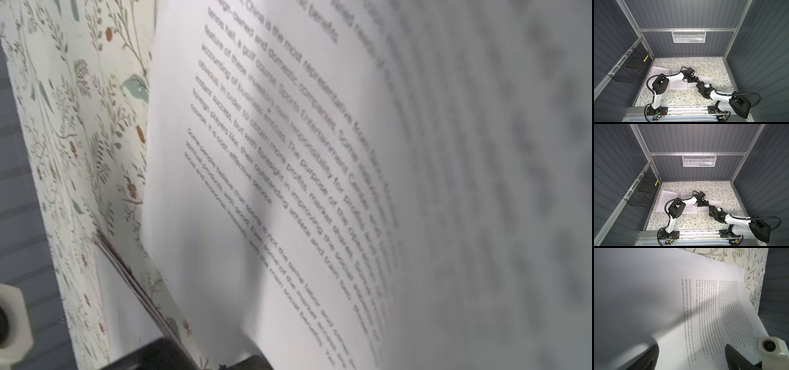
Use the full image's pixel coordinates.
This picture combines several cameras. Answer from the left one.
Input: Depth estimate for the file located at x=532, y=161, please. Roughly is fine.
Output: 9 cm.
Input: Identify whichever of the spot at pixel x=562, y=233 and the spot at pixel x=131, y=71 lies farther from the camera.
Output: The spot at pixel x=131, y=71.
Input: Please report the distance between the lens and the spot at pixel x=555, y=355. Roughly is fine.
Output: 10 cm.
